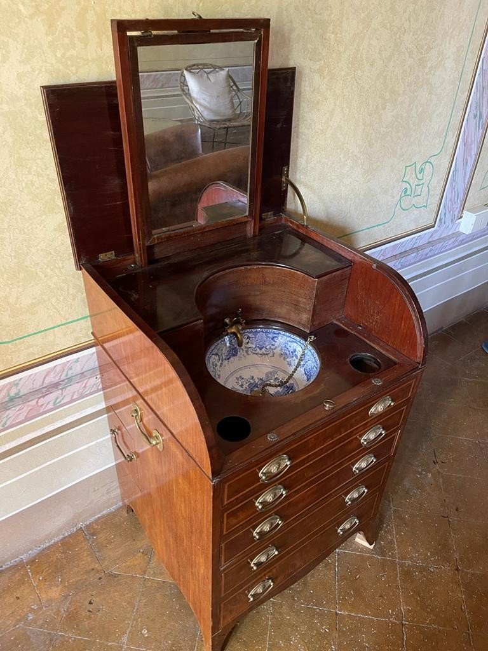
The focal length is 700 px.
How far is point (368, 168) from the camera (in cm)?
220.8
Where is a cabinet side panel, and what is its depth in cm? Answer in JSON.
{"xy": [161, 472], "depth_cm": 162.9}
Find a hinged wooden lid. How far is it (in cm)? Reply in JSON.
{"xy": [105, 161], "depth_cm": 160.4}
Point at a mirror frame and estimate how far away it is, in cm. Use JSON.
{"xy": [135, 117], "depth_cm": 153.7}
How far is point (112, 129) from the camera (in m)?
1.579
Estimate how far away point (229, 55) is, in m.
1.606
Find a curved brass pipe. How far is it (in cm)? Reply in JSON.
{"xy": [298, 196], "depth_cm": 191.8}
